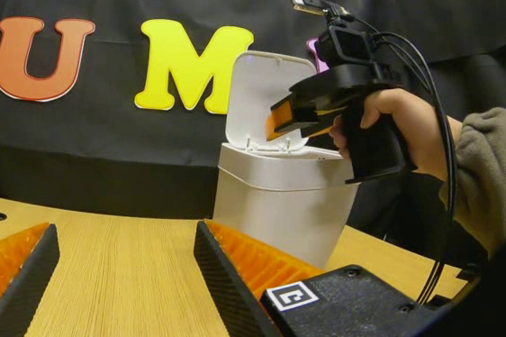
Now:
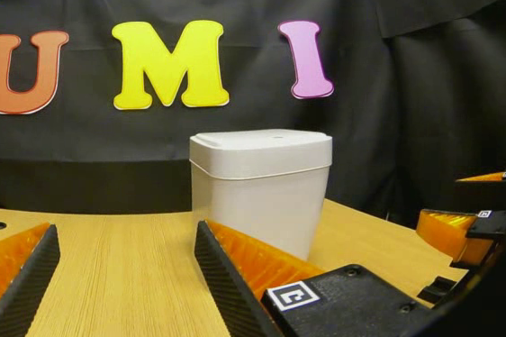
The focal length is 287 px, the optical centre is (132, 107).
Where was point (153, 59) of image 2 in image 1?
[180, 60]
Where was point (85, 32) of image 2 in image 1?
[113, 25]
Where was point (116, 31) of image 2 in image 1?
[145, 27]
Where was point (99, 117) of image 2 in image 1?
[117, 113]
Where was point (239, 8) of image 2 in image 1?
[270, 19]
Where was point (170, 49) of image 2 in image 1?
[199, 51]
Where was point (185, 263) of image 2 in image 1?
[192, 268]
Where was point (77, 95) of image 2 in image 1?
[97, 89]
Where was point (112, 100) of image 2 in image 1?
[133, 97]
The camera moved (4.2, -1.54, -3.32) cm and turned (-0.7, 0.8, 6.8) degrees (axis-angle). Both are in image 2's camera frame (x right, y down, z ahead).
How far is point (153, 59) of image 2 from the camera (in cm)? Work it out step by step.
Same point in image 1: (180, 60)
Lens distortion: too large to triangulate
Depth by eye ≈ 81.6 cm
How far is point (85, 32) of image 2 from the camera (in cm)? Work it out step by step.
Same point in image 1: (113, 25)
Lens distortion: too large to triangulate
Depth by eye ≈ 83.1 cm
